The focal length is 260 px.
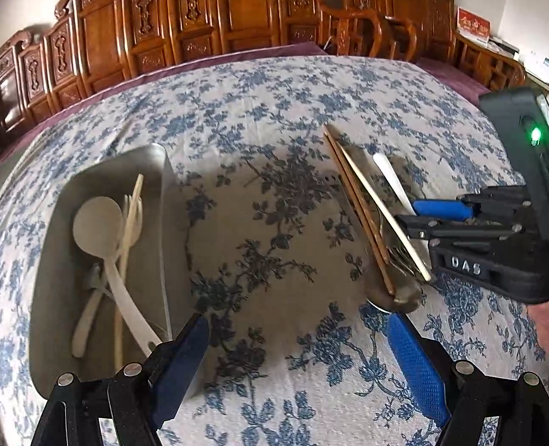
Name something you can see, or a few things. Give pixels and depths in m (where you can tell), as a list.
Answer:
- white spoon [100, 228]: 0.200 m
- metal tray [61, 228]

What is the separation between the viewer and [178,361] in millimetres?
80

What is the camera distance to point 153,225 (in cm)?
22.2

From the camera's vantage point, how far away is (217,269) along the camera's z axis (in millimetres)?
193

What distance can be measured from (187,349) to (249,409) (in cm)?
7.7

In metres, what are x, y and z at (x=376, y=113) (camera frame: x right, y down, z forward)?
(0.145, -0.164, 0.341)

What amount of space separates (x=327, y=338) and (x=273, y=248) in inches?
3.15

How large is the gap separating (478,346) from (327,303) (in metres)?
0.126

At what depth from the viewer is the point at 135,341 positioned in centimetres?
15.6

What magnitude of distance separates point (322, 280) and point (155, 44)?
125.6 cm

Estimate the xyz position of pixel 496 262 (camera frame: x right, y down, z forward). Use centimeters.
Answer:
(10.8, 1.7, 9.3)

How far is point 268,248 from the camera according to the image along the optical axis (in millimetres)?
203

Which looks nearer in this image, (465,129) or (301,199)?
(301,199)

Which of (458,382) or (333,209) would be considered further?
(333,209)

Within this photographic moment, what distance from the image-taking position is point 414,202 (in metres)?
0.212

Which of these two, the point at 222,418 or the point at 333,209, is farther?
the point at 333,209

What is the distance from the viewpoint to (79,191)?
20.9 cm

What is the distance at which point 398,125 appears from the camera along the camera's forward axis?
32.1 centimetres
